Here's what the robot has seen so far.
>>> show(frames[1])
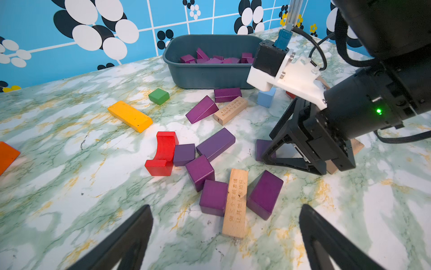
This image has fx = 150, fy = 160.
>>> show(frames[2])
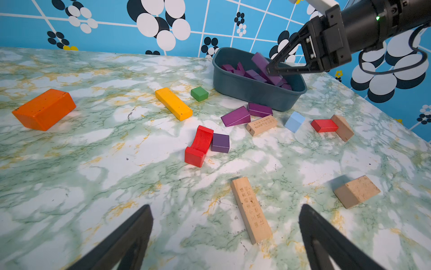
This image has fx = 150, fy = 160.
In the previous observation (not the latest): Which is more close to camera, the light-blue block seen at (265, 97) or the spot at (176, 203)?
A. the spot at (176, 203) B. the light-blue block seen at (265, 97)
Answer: A. the spot at (176, 203)
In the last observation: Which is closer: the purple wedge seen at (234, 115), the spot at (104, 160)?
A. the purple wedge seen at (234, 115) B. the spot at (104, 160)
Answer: B. the spot at (104, 160)
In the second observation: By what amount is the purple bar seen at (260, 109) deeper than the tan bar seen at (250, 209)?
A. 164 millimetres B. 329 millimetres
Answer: A. 164 millimetres
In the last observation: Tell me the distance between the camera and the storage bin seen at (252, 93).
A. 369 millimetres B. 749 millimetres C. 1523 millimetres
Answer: A. 369 millimetres
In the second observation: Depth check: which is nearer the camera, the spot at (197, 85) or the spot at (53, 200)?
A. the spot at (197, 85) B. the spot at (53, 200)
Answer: B. the spot at (53, 200)
